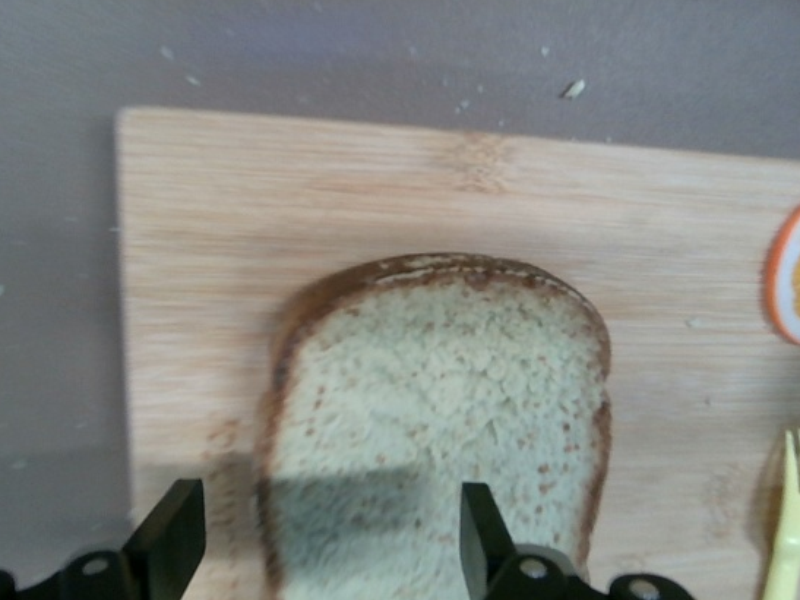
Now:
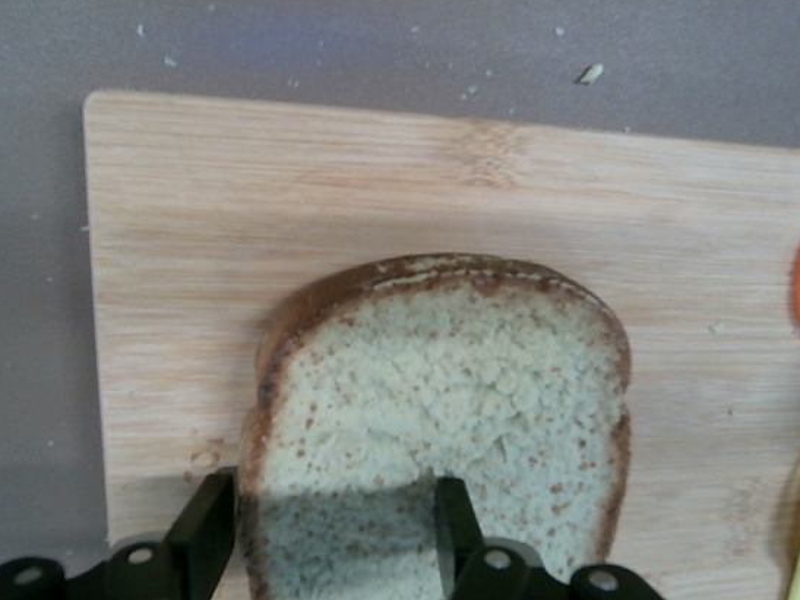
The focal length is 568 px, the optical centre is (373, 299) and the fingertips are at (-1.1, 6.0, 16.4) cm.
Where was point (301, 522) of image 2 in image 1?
[309, 496]
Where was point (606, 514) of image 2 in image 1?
[589, 493]
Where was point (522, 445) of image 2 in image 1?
[512, 428]
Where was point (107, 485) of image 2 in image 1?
[132, 462]
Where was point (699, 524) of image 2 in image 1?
[680, 507]
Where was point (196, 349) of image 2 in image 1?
[216, 337]
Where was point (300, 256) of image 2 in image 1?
[309, 255]
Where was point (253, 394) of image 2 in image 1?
[267, 379]
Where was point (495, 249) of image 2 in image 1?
[485, 249]
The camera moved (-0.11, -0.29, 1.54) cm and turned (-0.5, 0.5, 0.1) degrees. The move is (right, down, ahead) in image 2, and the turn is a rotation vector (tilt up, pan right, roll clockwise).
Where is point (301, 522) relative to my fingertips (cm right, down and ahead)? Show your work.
In image 1: (309, 496)
Lens distortion: small
Corrected for the turn = (309, 496) rotated by (0.5, -0.5, -0.1) degrees = (305, 491)
Parallax in y = 491 - 522 = -31 px
Pixels from centre = 491 - 299 = 192 px
Depth = (focal length * move down - pixels from centre * move ahead) / parallax = (568 * (-0.29) - 192 * 1.54) / (-31) = (-164.72 - 295.68) / (-31) = -460.4 / (-31) = 14.9 cm
Right of the camera = (x - centre x) * depth / focal length = (301 - 373) * 14.9 / 568 = -1.9 cm
Down from the camera = (y - centre y) * depth / focal length = (522 - 299) * 14.9 / 568 = 5.8 cm
From the fingertips = (right, down, depth) - fingertips = (-1.9, 5.8, 14.9) - (-1.1, 6.0, 16.4) = (-0.8, -0.2, -1.5) cm
Between the fingers? yes
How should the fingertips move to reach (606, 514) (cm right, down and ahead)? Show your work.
In image 1: (589, 493)
Lens distortion: small
Corrected for the turn = (589, 493) rotated by (0.5, -0.5, -0.1) degrees = (583, 486)
Parallax in y = 486 - 514 = -28 px
Pixels from centre = 486 - 299 = 187 px
Depth = (focal length * move down - pixels from centre * move ahead) / parallax = (568 * (-0.29) - 187 * 1.54) / (-28) = (-164.72 - 287.98) / (-28) = -452.7 / (-28) = 16.2 cm
Right of the camera = (x - centre x) * depth / focal length = (606 - 373) * 16.2 / 568 = 6.6 cm
Down from the camera = (y - centre y) * depth / focal length = (514 - 299) * 16.2 / 568 = 6.1 cm
From the fingertips = (right, down, depth) - fingertips = (6.6, 6.1, 16.2) - (-1.1, 6.0, 16.4) = (7.7, 0.1, -0.2) cm
Between the fingers? no
